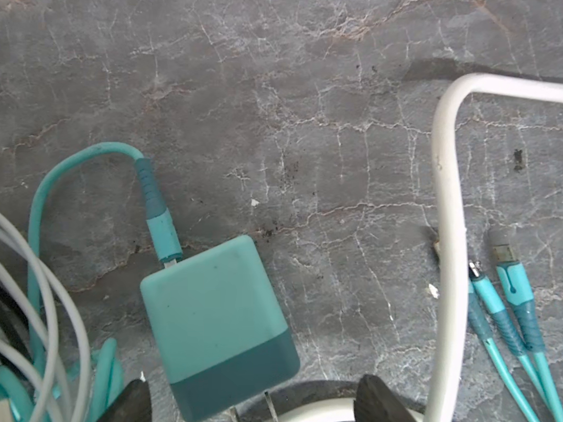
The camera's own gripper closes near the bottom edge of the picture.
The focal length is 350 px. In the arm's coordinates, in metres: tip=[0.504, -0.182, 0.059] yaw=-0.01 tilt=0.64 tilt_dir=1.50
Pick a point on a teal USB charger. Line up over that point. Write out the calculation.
Teal USB charger: pixel (217, 322)
Going straight down, the gripper lands at: (249, 388)
Error right in the picture ≈ -0.009 m
Error up in the picture ≈ 0.018 m
Picture right, in the arm's axes = (cos(yaw), sin(yaw)) = (cos(-0.01), sin(-0.01)) = (1.000, -0.010)
Picture up, in the arm's axes = (-sin(yaw), cos(yaw)) = (0.010, 1.000)
Move = error right × picture right + error up × picture up = -0.009 × (1.000, -0.010) + 0.018 × (0.010, 1.000) = (-0.009, 0.018) m
New position = tip + move = (0.504, -0.182) + (-0.009, 0.018) = (0.495, -0.164) m
Distance to move = √((-0.009)² + 0.018²) = 0.02012 m
Lined up to begin with (within 0.02 m)? 0.02012 ≥ 0.02, so no
